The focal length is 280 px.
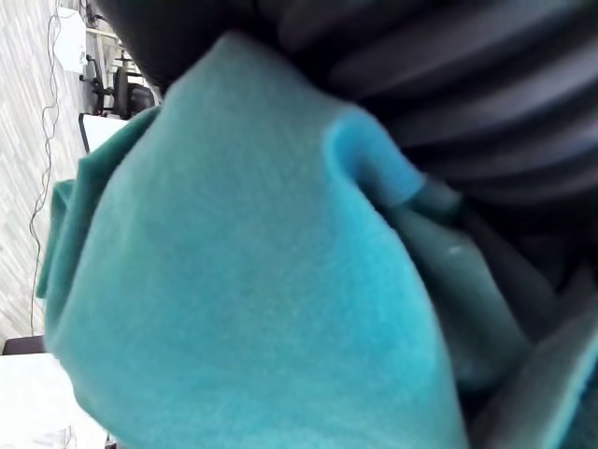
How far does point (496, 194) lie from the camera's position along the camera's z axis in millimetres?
64

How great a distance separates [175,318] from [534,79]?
0.259 feet

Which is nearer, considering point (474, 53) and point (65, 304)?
point (474, 53)

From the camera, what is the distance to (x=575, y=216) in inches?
2.52

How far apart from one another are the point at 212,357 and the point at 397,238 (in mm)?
46

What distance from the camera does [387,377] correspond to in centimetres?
5.9

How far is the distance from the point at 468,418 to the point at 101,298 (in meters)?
0.08

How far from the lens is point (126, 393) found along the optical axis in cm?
6.1

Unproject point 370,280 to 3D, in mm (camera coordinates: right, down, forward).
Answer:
(13, 9, 56)

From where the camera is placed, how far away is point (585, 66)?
1.68 inches

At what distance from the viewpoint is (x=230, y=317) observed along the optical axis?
0.06 meters

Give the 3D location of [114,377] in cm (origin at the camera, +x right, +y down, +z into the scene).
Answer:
(-4.1, 3.0, 6.1)

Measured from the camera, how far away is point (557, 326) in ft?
0.20

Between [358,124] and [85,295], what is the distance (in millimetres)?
67

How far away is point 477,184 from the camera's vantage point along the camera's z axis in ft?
0.21

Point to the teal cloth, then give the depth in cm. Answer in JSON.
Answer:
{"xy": [253, 282], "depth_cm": 5.8}
